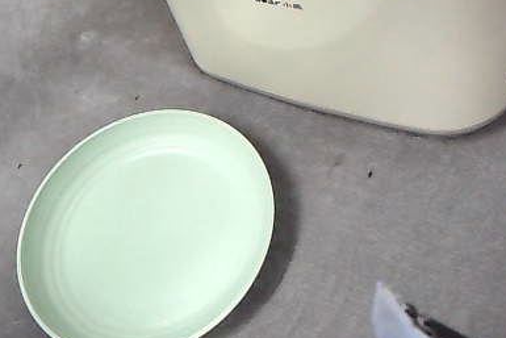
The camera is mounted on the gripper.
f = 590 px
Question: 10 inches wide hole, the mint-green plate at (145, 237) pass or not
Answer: yes

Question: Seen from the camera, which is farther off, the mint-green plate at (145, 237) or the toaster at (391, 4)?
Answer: the mint-green plate

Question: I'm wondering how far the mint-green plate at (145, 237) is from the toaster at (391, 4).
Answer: 9.1 inches

